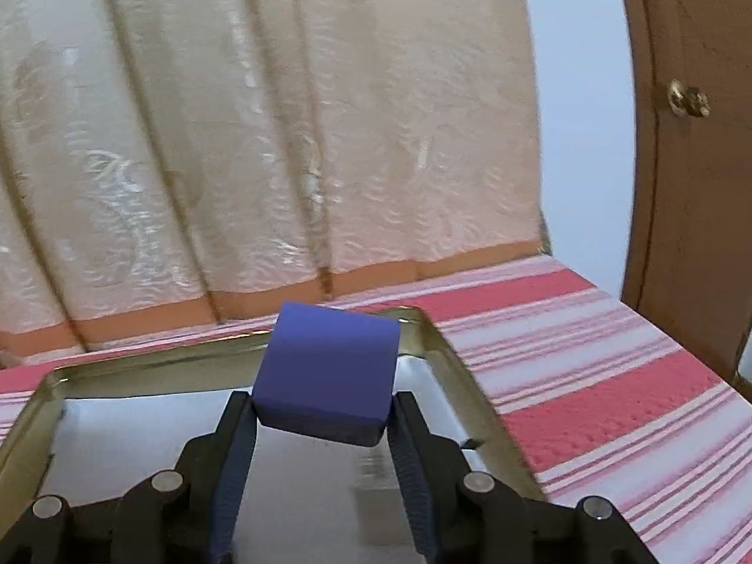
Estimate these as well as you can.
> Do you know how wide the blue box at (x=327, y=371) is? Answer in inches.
Looks like 1.5 inches.
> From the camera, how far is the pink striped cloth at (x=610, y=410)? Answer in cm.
22.0 centimeters from the camera.
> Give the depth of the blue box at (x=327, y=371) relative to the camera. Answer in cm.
I'd estimate 11.8 centimeters.
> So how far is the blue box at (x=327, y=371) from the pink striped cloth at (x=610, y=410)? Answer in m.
I get 0.227 meters.
